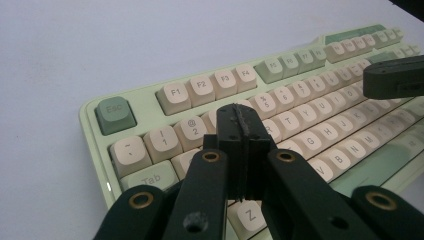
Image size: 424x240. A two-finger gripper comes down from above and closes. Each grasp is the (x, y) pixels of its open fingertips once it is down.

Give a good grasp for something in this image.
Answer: [[78, 128], [147, 105]]

